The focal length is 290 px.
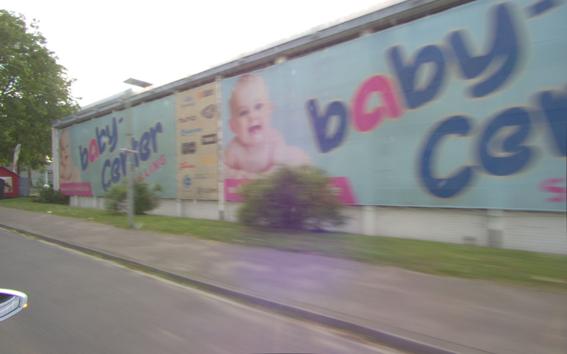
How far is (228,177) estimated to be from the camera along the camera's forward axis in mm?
14673

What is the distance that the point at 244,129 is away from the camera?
1400 centimetres

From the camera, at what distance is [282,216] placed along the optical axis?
8.48 m

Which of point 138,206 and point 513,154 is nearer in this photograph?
point 513,154

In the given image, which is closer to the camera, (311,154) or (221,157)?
(311,154)

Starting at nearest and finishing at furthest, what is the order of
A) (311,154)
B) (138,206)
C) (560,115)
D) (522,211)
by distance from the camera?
(560,115), (522,211), (311,154), (138,206)

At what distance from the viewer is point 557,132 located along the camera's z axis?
24.9 ft

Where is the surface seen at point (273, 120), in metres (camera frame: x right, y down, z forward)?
(-0.46, -2.67, 12.99)

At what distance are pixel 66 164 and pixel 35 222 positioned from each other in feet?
63.6

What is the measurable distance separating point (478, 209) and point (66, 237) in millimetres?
11937

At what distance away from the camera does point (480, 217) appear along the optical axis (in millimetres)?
8847

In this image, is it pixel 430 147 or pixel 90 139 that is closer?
pixel 430 147

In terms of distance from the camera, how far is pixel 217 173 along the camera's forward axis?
15179mm

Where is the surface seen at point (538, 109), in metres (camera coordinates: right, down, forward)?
(6.85, -1.90, 7.81)

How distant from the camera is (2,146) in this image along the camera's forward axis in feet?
96.2

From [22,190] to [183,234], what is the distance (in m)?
33.2

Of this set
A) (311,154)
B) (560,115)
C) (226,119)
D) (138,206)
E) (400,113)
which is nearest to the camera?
(560,115)

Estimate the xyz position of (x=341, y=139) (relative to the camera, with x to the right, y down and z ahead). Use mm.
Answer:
(2216, -1556, 11085)

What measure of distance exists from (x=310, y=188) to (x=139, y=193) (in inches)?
370

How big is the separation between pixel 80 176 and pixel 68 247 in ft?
70.5

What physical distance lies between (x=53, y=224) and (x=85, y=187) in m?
16.5

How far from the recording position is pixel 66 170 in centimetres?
2687

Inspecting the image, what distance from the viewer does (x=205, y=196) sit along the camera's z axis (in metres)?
15.7
